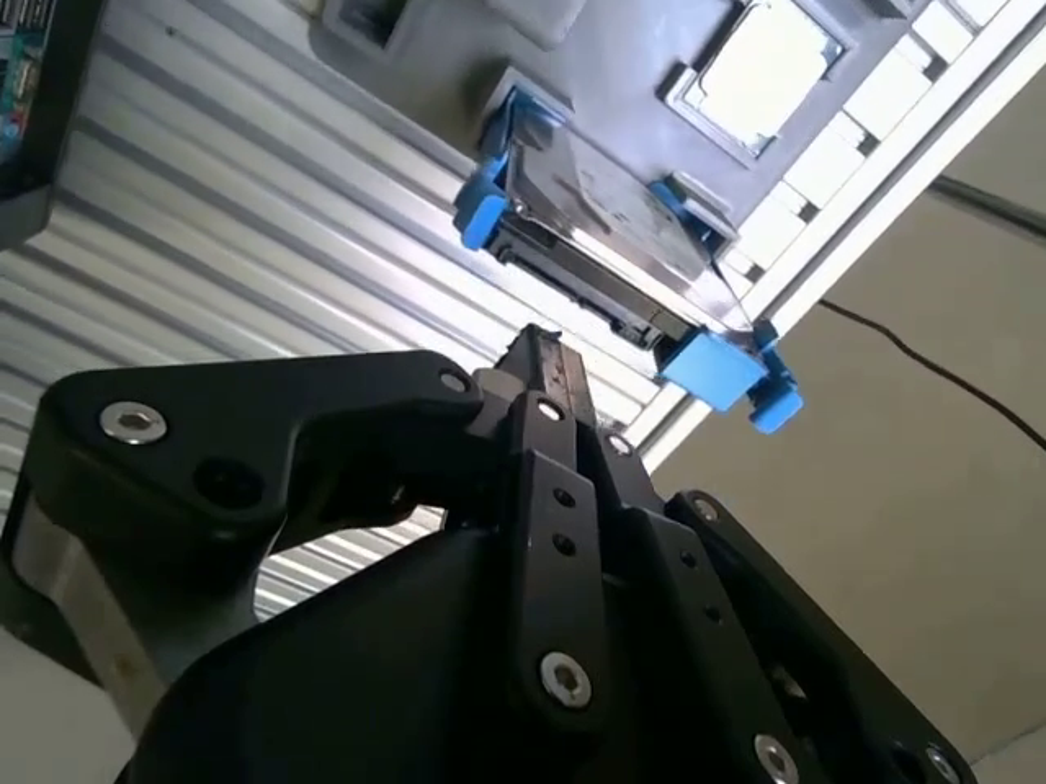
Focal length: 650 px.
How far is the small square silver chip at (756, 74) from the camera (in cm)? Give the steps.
True size: about 4.2 cm
Edges: (721, 46), (797, 106)
Size in the image = sqrt((797 - 721)^2 + (106 - 46)^2) = 97 px
Depth = focal length * true size / size in the image = 650 * 4.2 / 97 = 28.1 cm
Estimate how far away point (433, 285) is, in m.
0.35
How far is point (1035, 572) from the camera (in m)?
1.68
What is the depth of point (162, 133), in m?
0.31
